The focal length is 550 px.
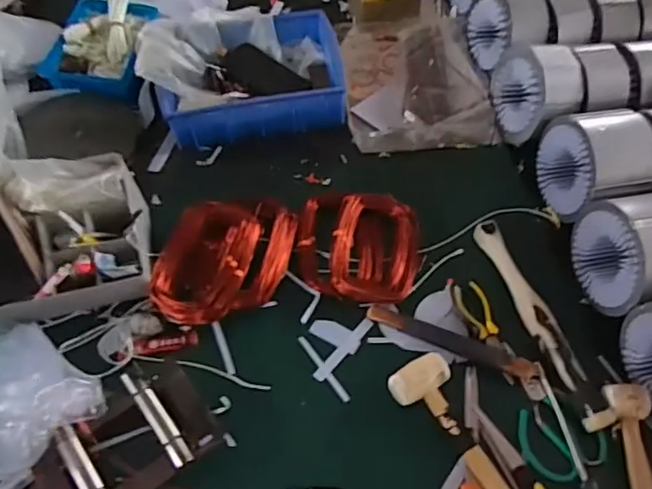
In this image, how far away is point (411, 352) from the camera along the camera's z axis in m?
0.73

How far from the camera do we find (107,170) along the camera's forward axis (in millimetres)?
764

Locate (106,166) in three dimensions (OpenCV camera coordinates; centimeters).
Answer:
(-29.5, -10.4, 78.8)

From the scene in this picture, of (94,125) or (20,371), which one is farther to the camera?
(94,125)

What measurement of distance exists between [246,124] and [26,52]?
414mm

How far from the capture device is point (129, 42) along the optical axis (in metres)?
1.01

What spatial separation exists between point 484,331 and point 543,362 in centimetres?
8.7

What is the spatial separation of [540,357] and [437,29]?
671 millimetres

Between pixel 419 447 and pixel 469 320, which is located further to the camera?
pixel 469 320

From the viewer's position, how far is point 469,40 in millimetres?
1037

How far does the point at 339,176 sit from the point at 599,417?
538 millimetres

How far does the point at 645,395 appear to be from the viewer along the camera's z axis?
0.65m

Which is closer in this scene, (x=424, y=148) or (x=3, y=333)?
(x=3, y=333)

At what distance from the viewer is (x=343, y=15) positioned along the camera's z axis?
1.14 m

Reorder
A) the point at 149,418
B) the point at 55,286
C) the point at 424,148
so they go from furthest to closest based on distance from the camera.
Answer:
the point at 424,148, the point at 55,286, the point at 149,418

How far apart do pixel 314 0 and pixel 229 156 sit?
0.43m

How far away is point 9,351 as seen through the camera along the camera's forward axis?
0.71 meters

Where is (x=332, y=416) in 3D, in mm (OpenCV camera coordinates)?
(10, 225, 705)

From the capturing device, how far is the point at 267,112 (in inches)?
36.62

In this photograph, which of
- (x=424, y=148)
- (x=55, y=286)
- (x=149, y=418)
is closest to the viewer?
(x=149, y=418)

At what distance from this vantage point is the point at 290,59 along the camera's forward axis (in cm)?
102.1

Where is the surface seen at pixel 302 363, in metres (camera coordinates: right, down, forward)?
(-0.029, 0.162, 0.740)

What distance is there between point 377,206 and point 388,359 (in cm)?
23.8
